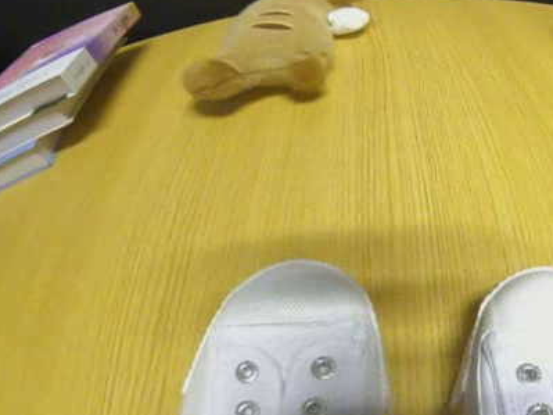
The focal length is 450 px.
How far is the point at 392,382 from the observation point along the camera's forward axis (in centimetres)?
18.7

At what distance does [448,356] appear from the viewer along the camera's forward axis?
18.8cm

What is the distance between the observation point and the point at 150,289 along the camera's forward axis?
10.62 inches

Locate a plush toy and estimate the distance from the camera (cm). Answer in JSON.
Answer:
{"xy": [272, 47], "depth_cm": 36.2}

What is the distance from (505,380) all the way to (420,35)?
421 millimetres

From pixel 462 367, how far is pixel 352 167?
0.565ft

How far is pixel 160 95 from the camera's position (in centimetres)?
46.6

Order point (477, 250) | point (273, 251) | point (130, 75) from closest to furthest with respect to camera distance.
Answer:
point (477, 250) < point (273, 251) < point (130, 75)

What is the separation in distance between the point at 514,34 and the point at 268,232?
385 mm

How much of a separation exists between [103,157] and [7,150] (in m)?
0.124

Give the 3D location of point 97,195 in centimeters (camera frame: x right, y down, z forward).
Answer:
(-14.8, -2.0, 36.4)

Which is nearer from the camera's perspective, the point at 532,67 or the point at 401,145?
the point at 401,145

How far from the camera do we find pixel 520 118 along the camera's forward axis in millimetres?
303

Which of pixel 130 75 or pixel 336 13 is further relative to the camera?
pixel 130 75

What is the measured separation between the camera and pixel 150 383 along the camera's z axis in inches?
8.77

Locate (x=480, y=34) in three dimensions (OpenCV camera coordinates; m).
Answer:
(0.200, -0.233, 0.429)

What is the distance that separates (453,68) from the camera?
0.373 metres

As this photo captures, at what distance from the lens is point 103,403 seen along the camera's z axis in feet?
0.730
